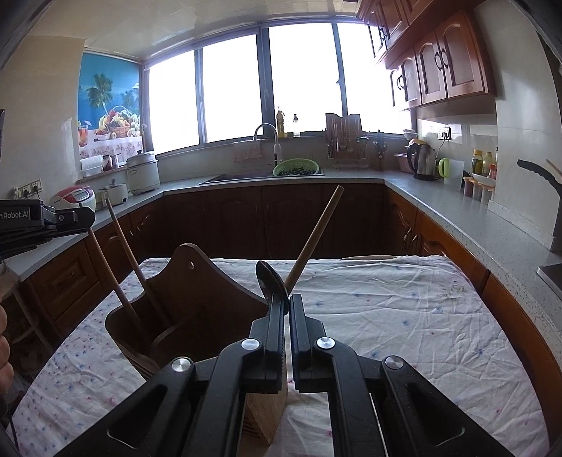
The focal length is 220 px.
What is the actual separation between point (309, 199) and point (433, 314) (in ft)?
3.420

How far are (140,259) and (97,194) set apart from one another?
0.559m

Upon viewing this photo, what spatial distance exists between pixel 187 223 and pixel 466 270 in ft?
5.013

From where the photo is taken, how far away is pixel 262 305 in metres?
0.148

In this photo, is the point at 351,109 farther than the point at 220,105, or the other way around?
the point at 220,105

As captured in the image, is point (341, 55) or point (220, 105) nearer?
point (341, 55)

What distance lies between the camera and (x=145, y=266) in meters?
0.507

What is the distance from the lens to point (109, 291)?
897 millimetres

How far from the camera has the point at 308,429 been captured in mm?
157

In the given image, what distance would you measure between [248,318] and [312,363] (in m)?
0.091

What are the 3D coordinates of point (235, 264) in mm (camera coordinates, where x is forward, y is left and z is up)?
(486, 102, -79)

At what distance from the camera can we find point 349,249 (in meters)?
1.330

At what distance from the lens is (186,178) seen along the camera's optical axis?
189.9cm

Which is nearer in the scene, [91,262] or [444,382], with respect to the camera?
[444,382]

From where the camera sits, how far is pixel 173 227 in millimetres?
1486

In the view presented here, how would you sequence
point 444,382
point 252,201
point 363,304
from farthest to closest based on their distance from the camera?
point 252,201 > point 363,304 > point 444,382

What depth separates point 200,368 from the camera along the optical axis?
0.065m

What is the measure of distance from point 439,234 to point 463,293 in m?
0.335

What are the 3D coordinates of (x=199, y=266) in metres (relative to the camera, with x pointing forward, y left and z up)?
(0.157, 0.061, -0.027)

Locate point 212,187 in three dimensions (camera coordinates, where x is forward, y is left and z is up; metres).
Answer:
(1.334, 0.422, 0.257)

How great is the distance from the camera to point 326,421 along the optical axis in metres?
0.163

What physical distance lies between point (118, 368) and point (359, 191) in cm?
126.9

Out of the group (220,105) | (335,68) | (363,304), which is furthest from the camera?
(220,105)
